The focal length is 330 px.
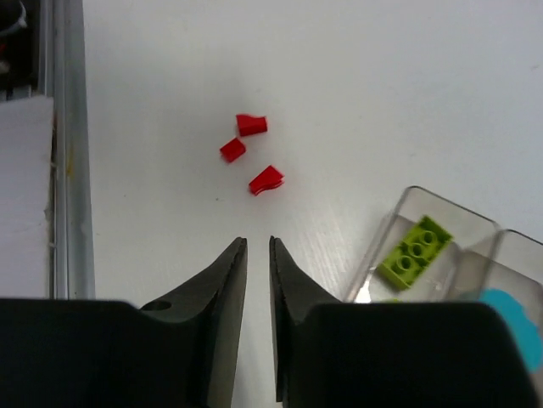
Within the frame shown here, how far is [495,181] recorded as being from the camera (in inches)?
13.35

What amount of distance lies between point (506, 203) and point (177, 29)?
438 mm

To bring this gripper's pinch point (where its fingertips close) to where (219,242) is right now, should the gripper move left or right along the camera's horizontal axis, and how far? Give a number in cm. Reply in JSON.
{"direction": "left", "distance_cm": 4.5}

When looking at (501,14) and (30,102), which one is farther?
(501,14)

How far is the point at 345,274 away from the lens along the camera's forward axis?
0.309 metres

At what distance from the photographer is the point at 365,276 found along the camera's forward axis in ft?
1.009

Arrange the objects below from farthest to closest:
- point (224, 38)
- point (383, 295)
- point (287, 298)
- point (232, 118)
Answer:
point (224, 38) → point (232, 118) → point (383, 295) → point (287, 298)

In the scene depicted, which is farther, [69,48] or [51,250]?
[69,48]

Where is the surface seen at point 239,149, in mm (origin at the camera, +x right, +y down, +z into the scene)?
(-34, -63, 351)

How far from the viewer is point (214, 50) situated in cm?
41.6

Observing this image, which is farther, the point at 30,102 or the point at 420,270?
the point at 30,102

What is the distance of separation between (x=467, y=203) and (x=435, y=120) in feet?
0.332

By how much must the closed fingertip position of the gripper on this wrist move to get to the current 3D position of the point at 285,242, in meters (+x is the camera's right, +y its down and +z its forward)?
(0.020, 0.016, 0.173)

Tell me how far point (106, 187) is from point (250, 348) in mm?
222

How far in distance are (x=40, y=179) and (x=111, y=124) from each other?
96 millimetres

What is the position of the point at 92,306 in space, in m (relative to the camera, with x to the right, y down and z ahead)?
(-0.019, 0.010, 0.035)

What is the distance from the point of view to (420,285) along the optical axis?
30.4 cm

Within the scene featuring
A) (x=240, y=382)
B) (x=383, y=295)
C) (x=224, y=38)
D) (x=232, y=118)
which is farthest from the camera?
(x=224, y=38)

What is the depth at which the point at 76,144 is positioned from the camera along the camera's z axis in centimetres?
37.1

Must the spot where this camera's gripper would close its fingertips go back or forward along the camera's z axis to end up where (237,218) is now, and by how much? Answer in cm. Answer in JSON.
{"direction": "forward", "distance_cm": 18.3}

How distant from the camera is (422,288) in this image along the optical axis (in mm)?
302

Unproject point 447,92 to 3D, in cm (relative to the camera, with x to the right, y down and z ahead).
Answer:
(20.4, -13.5, 38.1)

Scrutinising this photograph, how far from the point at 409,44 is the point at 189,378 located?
460 mm

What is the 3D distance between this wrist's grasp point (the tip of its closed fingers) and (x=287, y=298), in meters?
0.068

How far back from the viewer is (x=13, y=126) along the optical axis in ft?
1.246

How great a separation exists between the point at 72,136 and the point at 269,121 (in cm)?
22.5

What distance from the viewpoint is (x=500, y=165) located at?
0.345 meters
